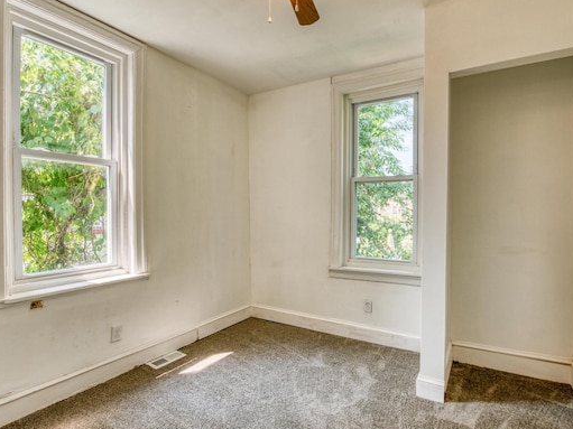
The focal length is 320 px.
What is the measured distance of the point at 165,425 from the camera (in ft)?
5.89

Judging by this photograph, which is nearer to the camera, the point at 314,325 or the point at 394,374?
the point at 394,374

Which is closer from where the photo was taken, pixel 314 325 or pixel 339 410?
pixel 339 410

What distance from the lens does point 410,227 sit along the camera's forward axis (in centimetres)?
286

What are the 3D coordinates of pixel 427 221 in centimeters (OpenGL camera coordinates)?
(89, -4, -201)

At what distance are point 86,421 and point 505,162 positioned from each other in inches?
125

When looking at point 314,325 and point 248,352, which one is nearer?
point 248,352

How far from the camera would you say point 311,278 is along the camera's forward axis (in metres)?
3.27

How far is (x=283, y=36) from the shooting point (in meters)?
2.39

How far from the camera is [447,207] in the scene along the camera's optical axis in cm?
199

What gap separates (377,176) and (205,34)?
1847mm

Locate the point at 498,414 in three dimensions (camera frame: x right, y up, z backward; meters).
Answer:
(1.23, -1.16, -1.83)

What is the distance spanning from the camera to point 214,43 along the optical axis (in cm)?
251

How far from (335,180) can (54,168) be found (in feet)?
7.31

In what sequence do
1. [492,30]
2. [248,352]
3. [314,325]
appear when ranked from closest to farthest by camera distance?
[492,30], [248,352], [314,325]

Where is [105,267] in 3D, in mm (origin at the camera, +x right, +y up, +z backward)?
(-1340, -392, -2416)

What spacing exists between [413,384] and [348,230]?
1.42 m

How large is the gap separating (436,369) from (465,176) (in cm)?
142

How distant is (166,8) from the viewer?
6.78 ft

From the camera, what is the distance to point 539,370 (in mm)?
2217

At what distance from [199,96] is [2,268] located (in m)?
1.99

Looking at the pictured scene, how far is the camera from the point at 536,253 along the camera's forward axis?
7.37 ft

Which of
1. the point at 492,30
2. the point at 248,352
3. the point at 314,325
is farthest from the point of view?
the point at 314,325
